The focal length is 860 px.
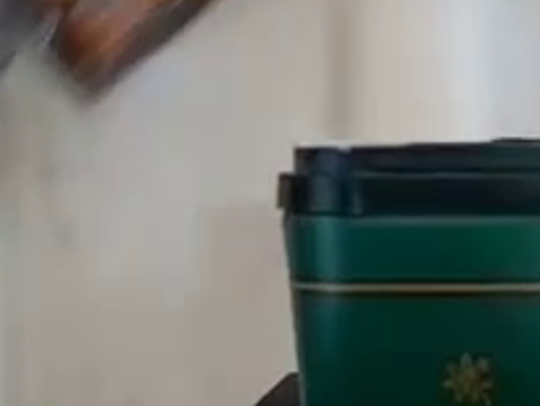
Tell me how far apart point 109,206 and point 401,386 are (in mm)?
179

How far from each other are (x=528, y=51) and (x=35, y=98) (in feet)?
0.508

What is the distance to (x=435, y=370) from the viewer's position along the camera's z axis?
67mm

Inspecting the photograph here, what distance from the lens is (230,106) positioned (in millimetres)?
251

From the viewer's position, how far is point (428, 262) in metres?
0.065

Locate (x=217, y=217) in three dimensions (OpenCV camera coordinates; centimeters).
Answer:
(-1.4, 0.4, 24.4)

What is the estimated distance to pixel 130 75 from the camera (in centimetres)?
24.5

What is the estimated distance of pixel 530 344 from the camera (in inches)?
2.59

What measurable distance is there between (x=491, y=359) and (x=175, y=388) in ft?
0.578

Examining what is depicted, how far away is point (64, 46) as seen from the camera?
239 mm

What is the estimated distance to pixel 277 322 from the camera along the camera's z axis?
9.57 inches

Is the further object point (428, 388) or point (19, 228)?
point (19, 228)

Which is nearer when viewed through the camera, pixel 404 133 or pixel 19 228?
pixel 19 228

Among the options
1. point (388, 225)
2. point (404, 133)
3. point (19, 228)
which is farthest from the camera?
point (404, 133)

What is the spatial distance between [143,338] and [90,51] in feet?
0.259

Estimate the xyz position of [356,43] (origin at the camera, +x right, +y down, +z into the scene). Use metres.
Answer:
(0.027, -0.048, 0.264)

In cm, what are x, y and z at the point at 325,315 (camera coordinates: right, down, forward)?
(0.5, 0.9, 6.8)

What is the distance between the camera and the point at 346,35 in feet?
0.866

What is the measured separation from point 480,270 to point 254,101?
0.192 meters

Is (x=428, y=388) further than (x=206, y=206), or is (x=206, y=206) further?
(x=206, y=206)

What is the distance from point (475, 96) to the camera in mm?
272

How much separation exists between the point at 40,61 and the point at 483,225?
19.4 cm

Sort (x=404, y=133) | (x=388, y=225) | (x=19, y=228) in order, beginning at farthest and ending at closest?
(x=404, y=133)
(x=19, y=228)
(x=388, y=225)
